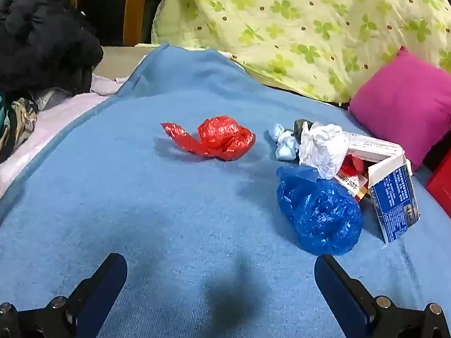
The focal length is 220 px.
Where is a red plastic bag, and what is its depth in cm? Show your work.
Location: (225, 140)
Edge pixels: (207, 119), (211, 157)
Apparent span = sqrt((211 - 207)^2 + (157 - 119)^2) = 38 px
Real span: about 5.1 cm
Depth = focal length * real span / apparent span = 220 * 5.1 / 38 = 29.5 cm
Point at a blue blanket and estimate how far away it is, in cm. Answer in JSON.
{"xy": [221, 312], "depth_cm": 15.1}
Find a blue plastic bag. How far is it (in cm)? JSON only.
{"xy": [326, 218], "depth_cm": 17.4}
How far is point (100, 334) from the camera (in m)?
0.120
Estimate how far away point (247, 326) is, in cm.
14.5
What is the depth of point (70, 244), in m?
0.165
